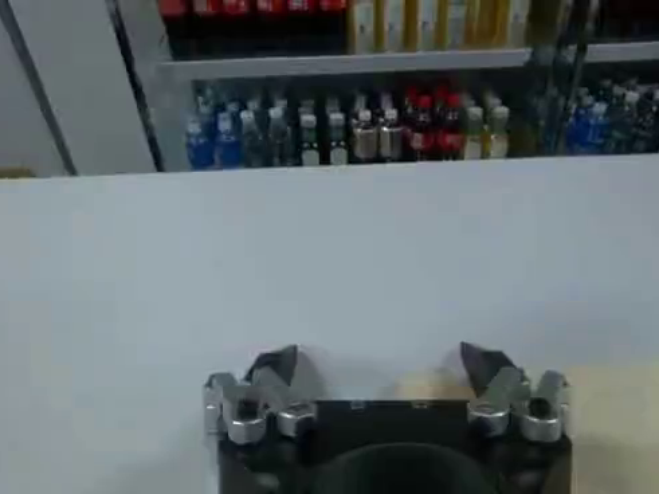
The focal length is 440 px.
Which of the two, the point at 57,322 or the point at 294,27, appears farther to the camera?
the point at 294,27

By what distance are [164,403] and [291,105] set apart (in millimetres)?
1048

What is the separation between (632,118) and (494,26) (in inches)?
17.35

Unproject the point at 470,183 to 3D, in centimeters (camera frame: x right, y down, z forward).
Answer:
(10.9, -4.9, 33.9)

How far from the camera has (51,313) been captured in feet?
0.84

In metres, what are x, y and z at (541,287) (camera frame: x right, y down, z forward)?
(0.121, 0.023, 0.246)

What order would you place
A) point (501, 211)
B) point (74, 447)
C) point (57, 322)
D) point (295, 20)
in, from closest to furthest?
point (74, 447) < point (57, 322) < point (501, 211) < point (295, 20)

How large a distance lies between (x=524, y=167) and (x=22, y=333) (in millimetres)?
358

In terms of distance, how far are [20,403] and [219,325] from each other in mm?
94

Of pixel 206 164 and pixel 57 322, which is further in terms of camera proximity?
pixel 206 164

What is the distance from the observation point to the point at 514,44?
3.490 ft

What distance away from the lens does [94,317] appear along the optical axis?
0.822 ft

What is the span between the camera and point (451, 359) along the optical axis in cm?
21.3

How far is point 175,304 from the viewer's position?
0.26 meters

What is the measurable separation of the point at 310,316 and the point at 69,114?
1952 mm

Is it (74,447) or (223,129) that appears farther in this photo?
(223,129)

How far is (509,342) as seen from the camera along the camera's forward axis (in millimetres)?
217

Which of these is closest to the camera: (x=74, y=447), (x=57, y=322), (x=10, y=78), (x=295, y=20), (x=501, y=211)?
(x=74, y=447)

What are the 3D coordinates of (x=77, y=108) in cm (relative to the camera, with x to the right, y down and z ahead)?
(-99.1, -54.7, 179.6)

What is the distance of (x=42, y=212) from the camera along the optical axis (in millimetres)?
339

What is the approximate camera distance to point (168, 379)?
0.21 meters

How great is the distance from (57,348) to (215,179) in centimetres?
17.4

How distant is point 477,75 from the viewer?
1.17 meters
